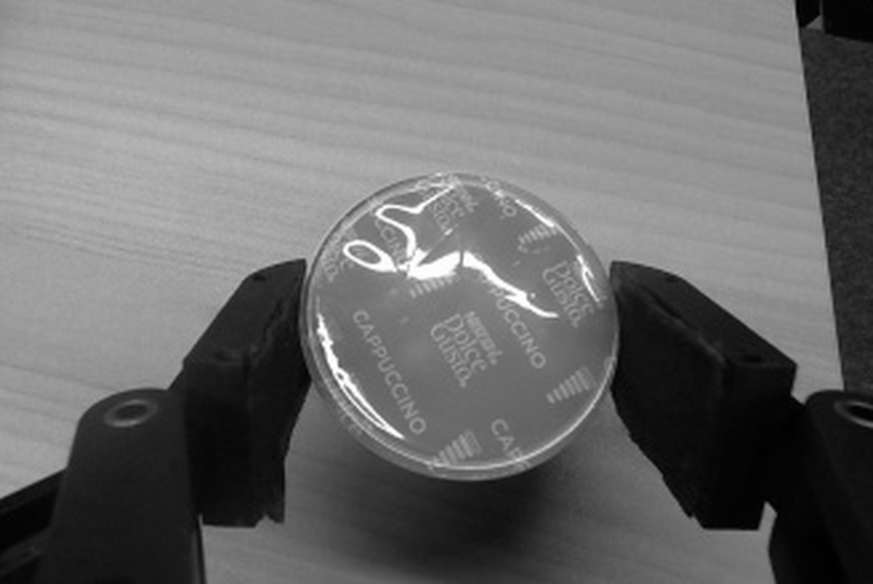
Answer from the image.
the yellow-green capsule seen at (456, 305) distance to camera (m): 0.08
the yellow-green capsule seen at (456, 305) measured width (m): 0.04
